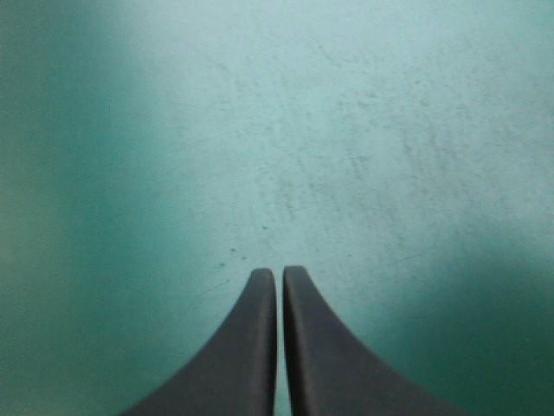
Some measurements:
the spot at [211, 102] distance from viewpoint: 40.3 cm
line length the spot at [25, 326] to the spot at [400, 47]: 41.6 cm
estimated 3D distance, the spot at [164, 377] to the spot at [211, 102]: 23.7 cm
